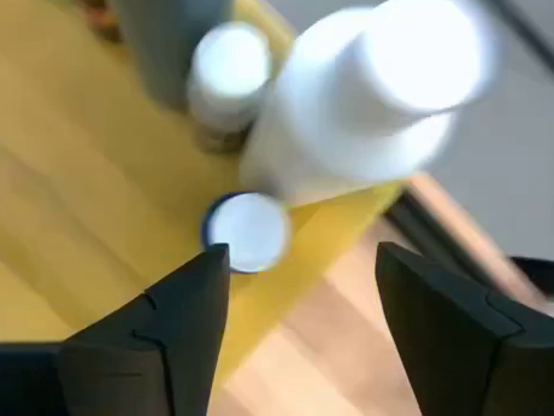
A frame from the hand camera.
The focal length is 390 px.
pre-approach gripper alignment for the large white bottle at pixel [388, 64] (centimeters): right by 1.2, up by 5.2
